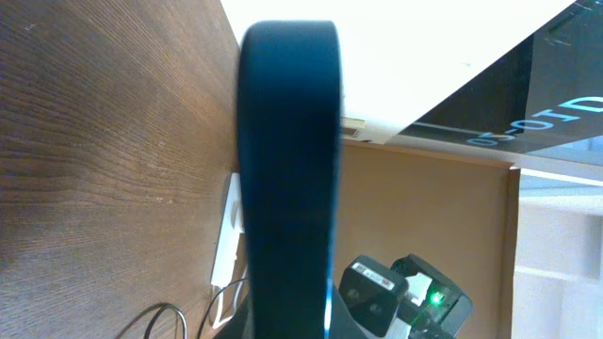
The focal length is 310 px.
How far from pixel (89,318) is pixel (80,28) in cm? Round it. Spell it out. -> twenty centimetres
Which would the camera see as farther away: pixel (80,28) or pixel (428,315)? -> pixel (428,315)
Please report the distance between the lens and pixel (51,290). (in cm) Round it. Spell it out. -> eighteen centimetres
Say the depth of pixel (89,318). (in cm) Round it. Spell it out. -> twenty-two centimetres
